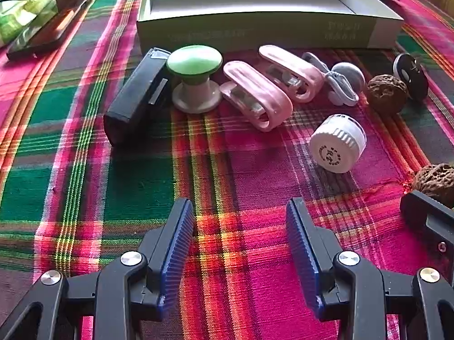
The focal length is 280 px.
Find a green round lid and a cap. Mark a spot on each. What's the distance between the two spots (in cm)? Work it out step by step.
Green round lid: at (192, 63), depth: about 15.4 cm
Cap: at (338, 142), depth: about 12.9 cm
Offset across the image: about 8.7 cm
Depth offset = 15.4 - 12.9 = 2.5 cm
Total distance = sqrt(offset across the image^2 + depth offset^2) = sqrt(8.7^2 + 2.5^2) = 9.1 cm
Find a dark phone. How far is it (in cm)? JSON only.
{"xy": [44, 34], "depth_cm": 23.2}
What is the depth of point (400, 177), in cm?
14.3
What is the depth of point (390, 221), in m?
0.124
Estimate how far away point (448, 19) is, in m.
0.361
